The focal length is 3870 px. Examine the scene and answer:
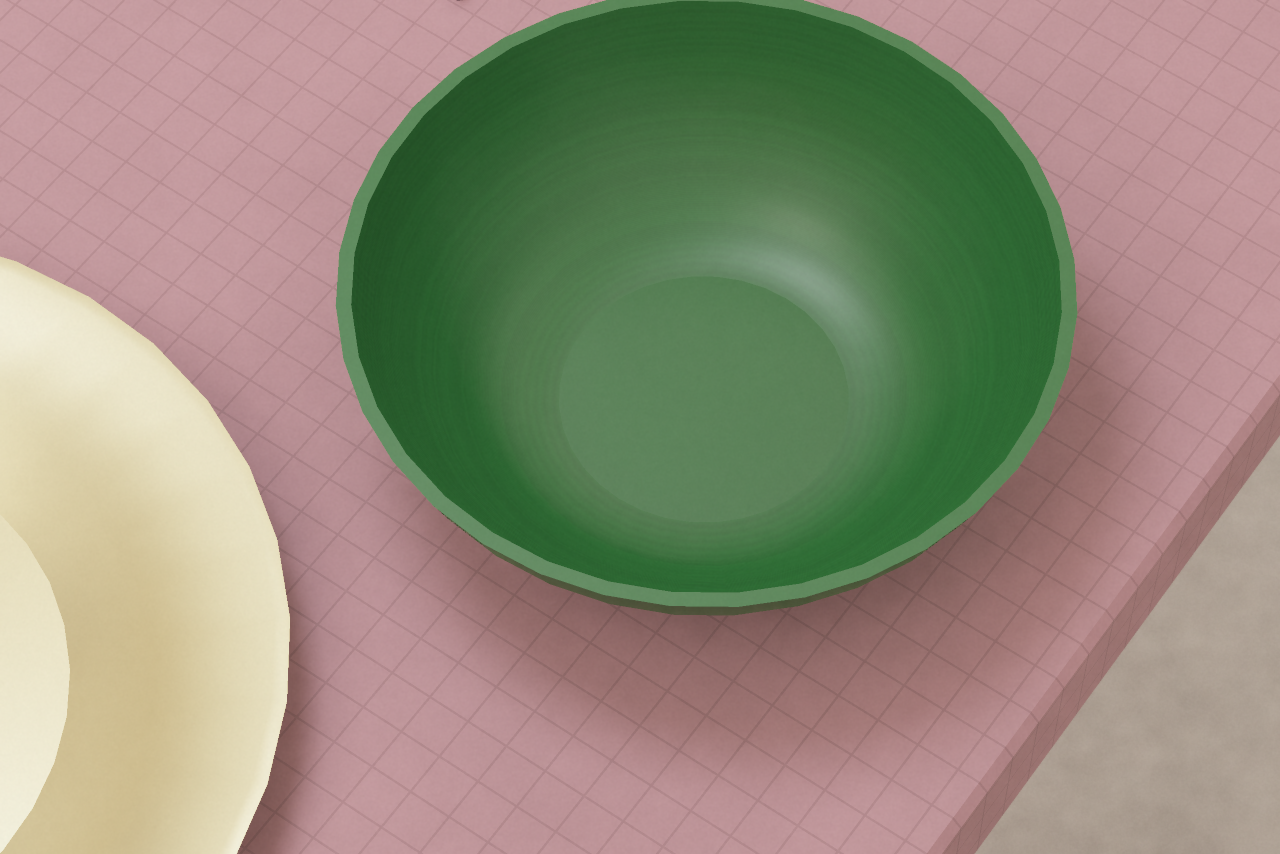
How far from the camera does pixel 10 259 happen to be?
810 millimetres

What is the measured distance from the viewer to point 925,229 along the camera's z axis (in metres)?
0.790

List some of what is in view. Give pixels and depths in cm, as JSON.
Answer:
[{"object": "bowl", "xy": [706, 301], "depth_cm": 79.9}]

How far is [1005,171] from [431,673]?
5.96 inches

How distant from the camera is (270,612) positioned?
0.747 meters

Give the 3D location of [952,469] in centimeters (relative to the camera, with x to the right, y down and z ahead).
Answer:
(6.1, 0.8, 75.9)

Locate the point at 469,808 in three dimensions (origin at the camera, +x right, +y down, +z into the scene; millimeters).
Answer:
(-33, 73, 743)

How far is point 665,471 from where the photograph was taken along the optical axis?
0.778 m

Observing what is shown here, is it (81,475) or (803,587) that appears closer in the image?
(803,587)

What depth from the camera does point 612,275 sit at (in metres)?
0.802

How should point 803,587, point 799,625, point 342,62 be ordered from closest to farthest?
point 803,587, point 799,625, point 342,62

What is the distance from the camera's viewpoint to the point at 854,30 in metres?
0.784

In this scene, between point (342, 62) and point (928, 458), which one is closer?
point (928, 458)

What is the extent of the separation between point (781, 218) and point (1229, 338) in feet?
0.314

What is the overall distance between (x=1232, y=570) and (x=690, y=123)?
1.046 meters

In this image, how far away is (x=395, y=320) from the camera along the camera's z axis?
76.7cm

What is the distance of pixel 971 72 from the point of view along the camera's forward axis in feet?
2.739

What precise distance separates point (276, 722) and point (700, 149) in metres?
0.156
